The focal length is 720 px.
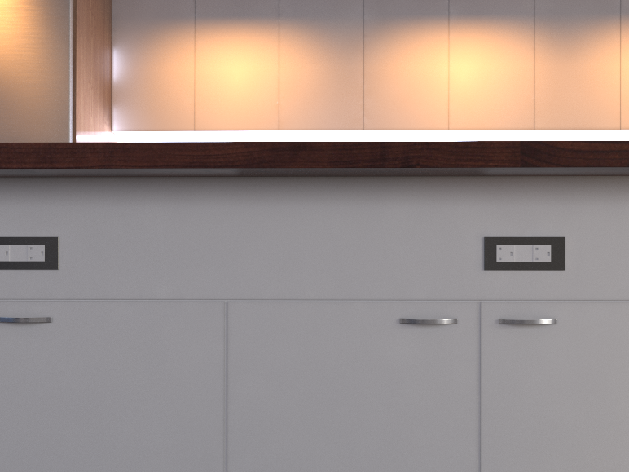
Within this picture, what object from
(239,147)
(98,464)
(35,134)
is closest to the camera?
(239,147)

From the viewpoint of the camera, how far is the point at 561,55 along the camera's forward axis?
414cm

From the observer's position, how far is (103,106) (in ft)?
13.4

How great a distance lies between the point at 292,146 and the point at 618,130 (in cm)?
333

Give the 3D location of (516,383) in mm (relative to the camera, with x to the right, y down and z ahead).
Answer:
(411, 299, 1445)

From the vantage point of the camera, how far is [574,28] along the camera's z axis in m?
4.15

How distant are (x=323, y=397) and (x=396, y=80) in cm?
301

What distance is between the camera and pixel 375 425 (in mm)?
1452

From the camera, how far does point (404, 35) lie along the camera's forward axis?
4.18m

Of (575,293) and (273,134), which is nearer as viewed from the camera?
(575,293)

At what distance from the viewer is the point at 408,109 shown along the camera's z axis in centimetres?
416

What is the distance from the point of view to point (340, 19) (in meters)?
4.21

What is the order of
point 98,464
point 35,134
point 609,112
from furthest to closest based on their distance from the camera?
point 609,112 > point 35,134 > point 98,464

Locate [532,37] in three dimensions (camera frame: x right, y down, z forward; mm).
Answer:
(1240, -1125, 4155)

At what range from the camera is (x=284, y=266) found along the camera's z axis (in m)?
1.48

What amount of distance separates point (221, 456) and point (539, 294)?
0.73 metres

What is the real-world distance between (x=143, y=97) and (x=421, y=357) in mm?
3194

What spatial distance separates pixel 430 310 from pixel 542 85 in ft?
10.0

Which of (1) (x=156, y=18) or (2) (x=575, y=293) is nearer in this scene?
(2) (x=575, y=293)

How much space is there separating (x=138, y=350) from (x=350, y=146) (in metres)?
0.60

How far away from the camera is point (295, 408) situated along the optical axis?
1461 mm

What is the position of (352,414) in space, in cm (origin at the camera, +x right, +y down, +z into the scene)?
(8, 36, 146)

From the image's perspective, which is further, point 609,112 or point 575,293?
point 609,112
